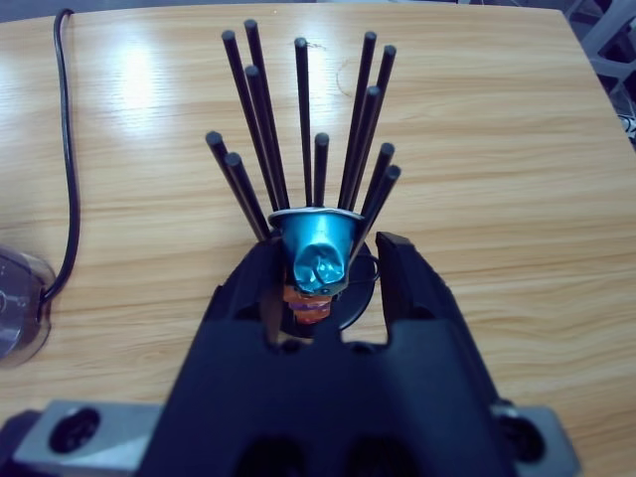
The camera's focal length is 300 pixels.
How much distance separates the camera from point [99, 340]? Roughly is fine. 234 mm
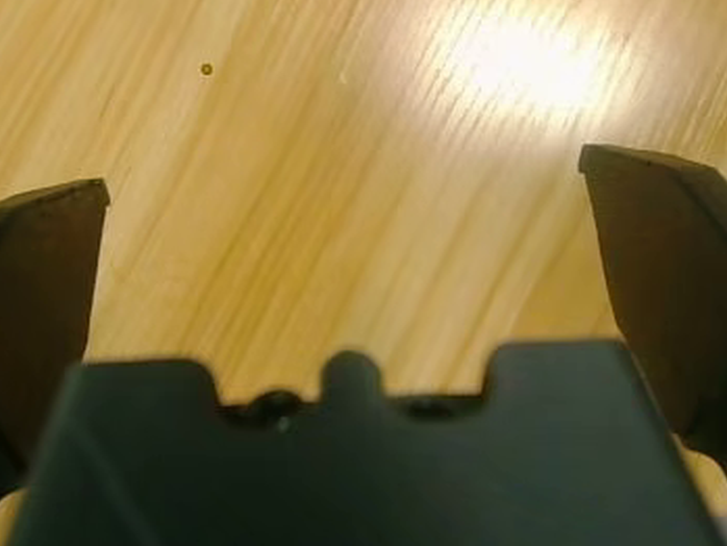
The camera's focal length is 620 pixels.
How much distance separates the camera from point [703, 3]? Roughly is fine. 213 mm
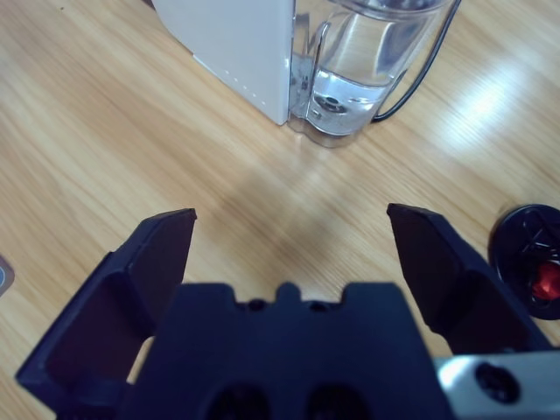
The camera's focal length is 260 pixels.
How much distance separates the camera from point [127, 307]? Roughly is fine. 76 mm
